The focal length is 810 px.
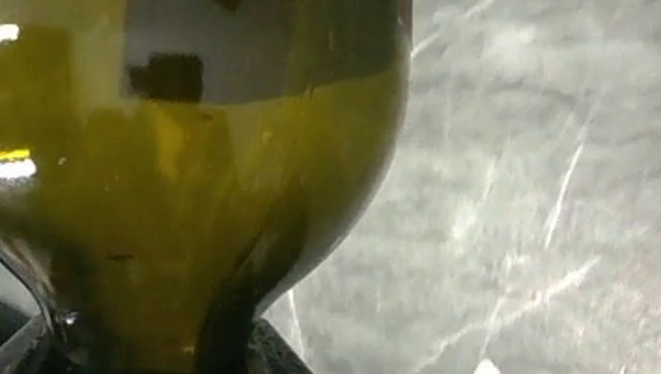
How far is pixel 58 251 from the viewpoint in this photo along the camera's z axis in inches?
3.94

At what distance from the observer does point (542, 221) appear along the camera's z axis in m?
0.242

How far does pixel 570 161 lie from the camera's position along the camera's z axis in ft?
0.767

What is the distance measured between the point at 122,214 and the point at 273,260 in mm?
21

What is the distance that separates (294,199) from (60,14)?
3.6cm

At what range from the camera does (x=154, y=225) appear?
98 millimetres

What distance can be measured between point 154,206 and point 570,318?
0.173 meters

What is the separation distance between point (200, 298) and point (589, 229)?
0.506ft

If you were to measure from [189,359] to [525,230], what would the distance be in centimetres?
15.7

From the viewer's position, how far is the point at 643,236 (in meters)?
0.224

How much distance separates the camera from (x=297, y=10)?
9.7 cm

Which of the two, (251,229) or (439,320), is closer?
(251,229)

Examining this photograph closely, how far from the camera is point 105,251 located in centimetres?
10.0

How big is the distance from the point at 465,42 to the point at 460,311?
0.084 metres

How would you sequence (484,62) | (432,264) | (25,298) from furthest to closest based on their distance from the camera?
1. (25,298)
2. (432,264)
3. (484,62)

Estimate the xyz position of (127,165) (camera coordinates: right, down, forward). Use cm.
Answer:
(-2.4, -0.3, 9.5)

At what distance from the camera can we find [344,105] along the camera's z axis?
0.334ft

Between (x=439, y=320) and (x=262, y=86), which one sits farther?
(x=439, y=320)

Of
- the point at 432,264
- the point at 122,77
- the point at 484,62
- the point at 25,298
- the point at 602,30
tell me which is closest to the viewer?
the point at 122,77

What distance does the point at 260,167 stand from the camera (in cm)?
9.8

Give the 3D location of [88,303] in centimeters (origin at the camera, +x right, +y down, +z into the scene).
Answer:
(-3.2, 1.5, 10.4)

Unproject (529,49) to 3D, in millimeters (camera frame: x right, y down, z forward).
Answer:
(53, -37, 236)

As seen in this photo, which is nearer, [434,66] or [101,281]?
[101,281]
